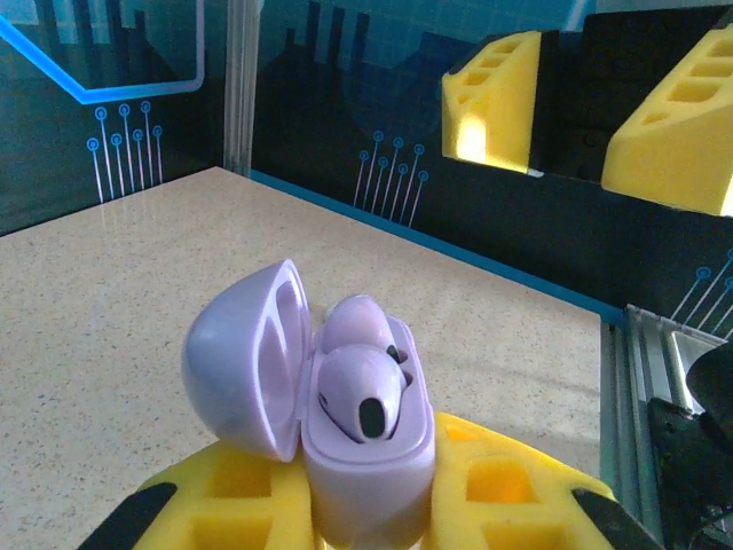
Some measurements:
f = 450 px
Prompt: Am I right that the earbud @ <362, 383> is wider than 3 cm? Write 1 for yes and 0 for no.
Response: 0

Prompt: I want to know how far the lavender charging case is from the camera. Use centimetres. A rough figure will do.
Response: 6 cm

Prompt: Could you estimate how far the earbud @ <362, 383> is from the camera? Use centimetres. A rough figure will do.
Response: 6 cm

